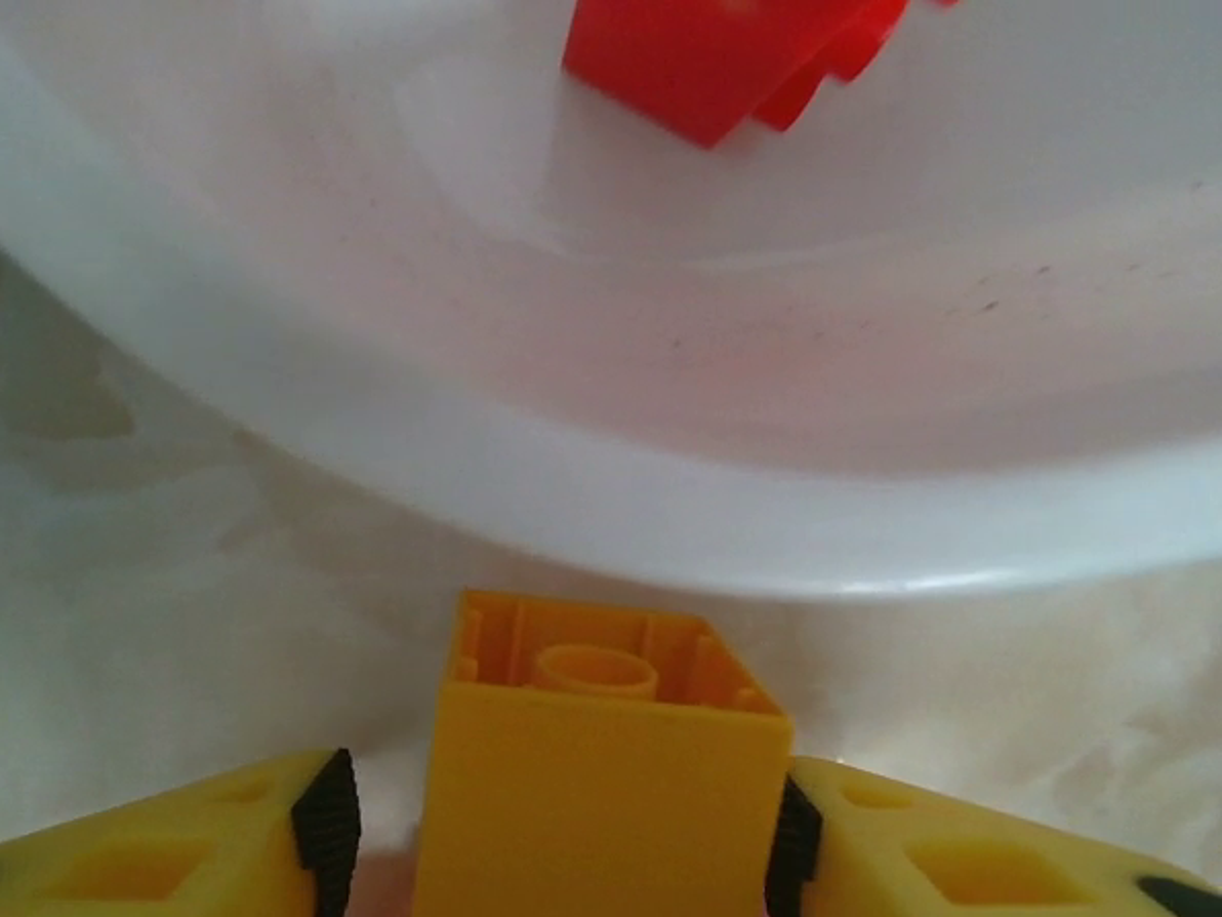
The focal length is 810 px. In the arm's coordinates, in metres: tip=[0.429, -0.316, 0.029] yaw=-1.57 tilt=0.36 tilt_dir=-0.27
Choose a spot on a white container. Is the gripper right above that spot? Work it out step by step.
White container: at (890, 347)
Where the gripper would land: (559, 793)
Offset right in the image: about 0.041 m
Offset up in the image: about 0.052 m
Image right, in the arm's axes = (cos(yaw), sin(yaw)) = (cos(-1.57), sin(-1.57)) = (0.001, -1.000)
Image up, in the arm's axes = (-sin(yaw), cos(yaw)) = (1.000, 0.001)
Move = offset right * image right + offset up * image up = 0.041 * (0.001, -1.000) + 0.052 * (1.000, 0.001) = (0.052, -0.041) m
Target = tip + move = (0.429, -0.316) + (0.052, -0.041) = (0.481, -0.357) m
Length of the move = sqrt(0.052^2 + (-0.041)^2) = 0.066 m
Lined up (within 0.02 m)? 0.066 >= 0.02, so no
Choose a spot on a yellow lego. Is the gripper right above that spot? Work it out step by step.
Yellow lego: at (609, 760)
Where the gripper would land: (559, 793)
Offset right in the image: about 0.002 m
Offset up in the image: about 0.014 m
Image right, in the arm's axes = (cos(yaw), sin(yaw)) = (cos(-1.57), sin(-1.57)) = (0.001, -1.000)
Image up, in the arm's axes = (-sin(yaw), cos(yaw)) = (1.000, 0.001)
Move = offset right * image right + offset up * image up = 0.002 * (0.001, -1.000) + 0.014 * (1.000, 0.001) = (0.014, -0.002) m
Target = tip + move = (0.429, -0.316) + (0.014, -0.002) = (0.443, -0.318) m
Length of the move = sqrt(0.014^2 + (-0.002)^2) = 0.014 m
Lined up (within 0.02 m)? 0.014 < 0.02, so yes
